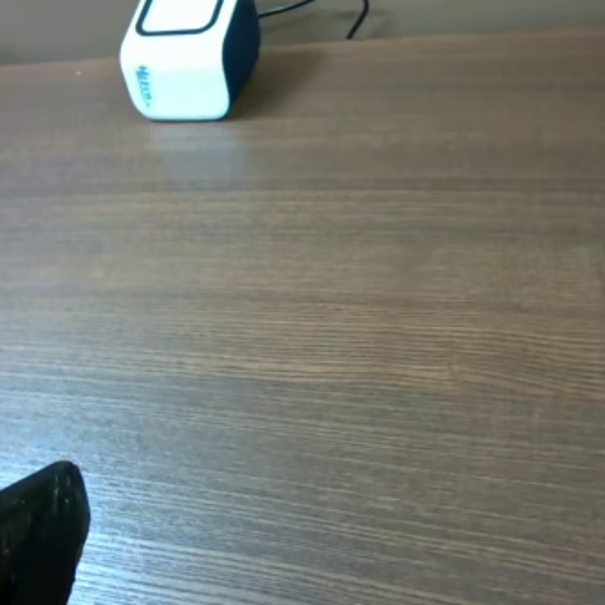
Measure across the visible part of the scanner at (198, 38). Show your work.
Actual span ≈ 10.9 cm
Edges: (123, 38), (259, 38)
Apparent span = 259 - 123 = 136 px
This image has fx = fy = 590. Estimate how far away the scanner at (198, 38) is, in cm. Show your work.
Distance = focal length × actual span / apparent span = 590 × 10.9 / 136 = 47.3 cm
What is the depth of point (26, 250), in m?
0.394
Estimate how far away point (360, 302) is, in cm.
32.3
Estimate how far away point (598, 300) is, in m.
0.302
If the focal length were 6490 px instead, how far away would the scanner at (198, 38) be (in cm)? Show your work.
Distance = focal length × actual span / apparent span = 6490 × 10.9 / 136 = 520.2 cm
